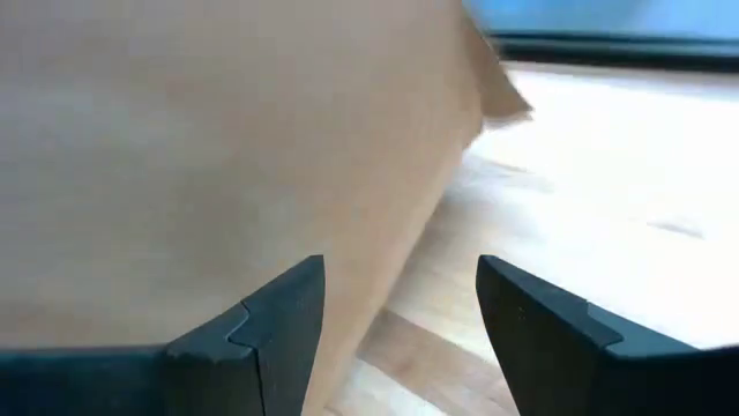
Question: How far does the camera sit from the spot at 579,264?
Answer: The camera is separated from the spot at 579,264 by 26.4 cm.

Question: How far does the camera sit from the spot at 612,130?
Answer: The camera is separated from the spot at 612,130 by 30.5 cm.

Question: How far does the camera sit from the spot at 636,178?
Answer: The camera is separated from the spot at 636,178 by 27.9 cm.

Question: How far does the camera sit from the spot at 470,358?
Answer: The camera is separated from the spot at 470,358 by 25.9 cm.

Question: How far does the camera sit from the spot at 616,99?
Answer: The camera is separated from the spot at 616,99 by 31.8 cm.

